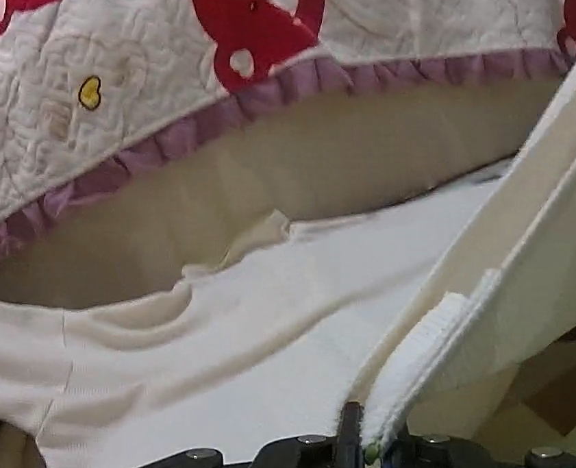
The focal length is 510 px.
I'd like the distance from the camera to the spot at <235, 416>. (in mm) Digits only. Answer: 361
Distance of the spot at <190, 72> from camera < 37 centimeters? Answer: No.
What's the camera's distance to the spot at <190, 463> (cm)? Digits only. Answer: 9.1
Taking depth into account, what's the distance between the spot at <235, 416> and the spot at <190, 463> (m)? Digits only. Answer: 0.285
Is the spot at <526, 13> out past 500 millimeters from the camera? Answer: Yes.
